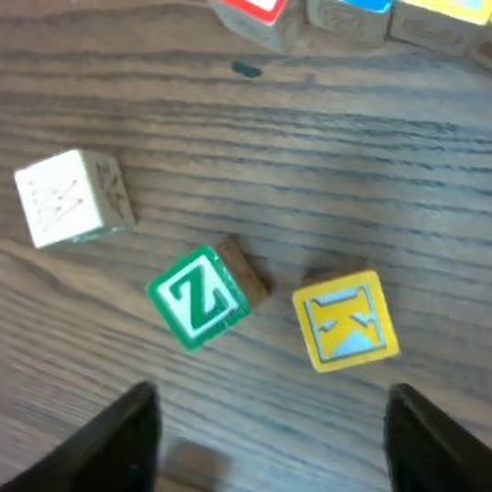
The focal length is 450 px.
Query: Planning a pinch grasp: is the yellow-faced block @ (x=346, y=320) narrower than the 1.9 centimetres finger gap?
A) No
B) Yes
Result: A)
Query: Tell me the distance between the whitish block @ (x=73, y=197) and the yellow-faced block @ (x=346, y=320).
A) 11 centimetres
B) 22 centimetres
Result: A)
